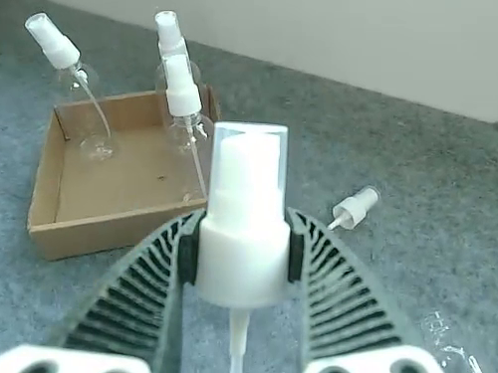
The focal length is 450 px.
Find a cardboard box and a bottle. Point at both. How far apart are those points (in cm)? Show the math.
Cardboard box: pixel (91, 207), depth ≈ 38.9 cm
Bottle: pixel (85, 122), depth ≈ 42.6 cm
Difference across the image ≈ 7.7 cm
Depth difference = 42.6 − 38.9 = 3.7 cm
Distance = √(difference across the image² + depth difference²) = √(7.7² + 3.7²) = 8.5 cm
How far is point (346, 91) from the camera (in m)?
0.517
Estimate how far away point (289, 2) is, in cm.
49.7
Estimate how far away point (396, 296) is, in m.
0.330
